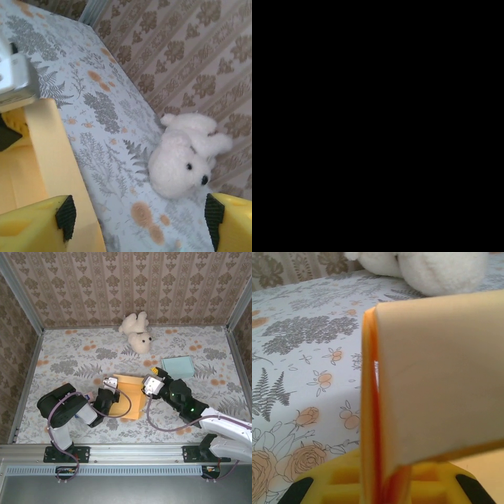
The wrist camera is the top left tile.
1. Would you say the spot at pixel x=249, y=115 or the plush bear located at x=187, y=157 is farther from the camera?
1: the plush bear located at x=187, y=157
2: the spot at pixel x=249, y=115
2
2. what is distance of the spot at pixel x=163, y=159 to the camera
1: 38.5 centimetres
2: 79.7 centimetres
1
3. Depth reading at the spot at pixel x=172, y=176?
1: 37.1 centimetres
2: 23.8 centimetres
1
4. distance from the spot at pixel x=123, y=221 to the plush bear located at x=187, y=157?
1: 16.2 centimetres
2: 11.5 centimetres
1
